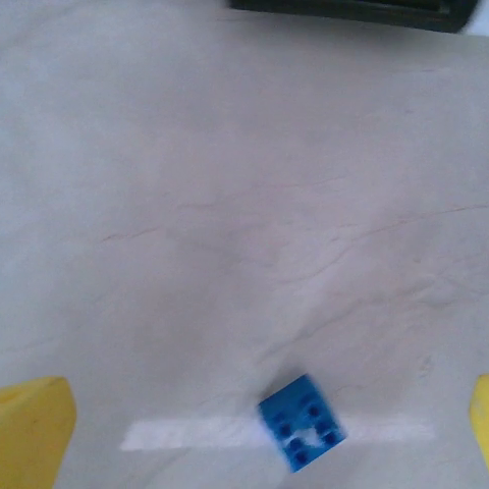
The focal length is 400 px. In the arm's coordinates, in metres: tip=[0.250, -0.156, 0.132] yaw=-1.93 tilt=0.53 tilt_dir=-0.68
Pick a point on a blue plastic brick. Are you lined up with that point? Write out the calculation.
Blue plastic brick: pixel (300, 420)
Going straight down, the gripper lands at: (229, 325)
Gap right in the picture ≈ 0.031 m
Gap up in the picture ≈ -0.044 m
Picture right, in the arm's axes = (cos(yaw), sin(yaw)) = (cos(-1.93), sin(-1.93)) = (-0.352, -0.936)
Picture up, in the arm's axes = (-sin(yaw), cos(yaw)) = (0.936, -0.352)
Move = gap right · picture right + gap up · picture up = 0.031 · (-0.352, -0.936) + (-0.044) · (0.936, -0.352) = (-0.052, -0.014) m
New position = tip + move = (0.250, -0.156) + (-0.052, -0.014) = (0.198, -0.170) m
Distance to move = √((-0.052)² + (-0.014)²) = 0.054 m
Lined up (within 0.02 m)? 0.054 ≥ 0.02, so no
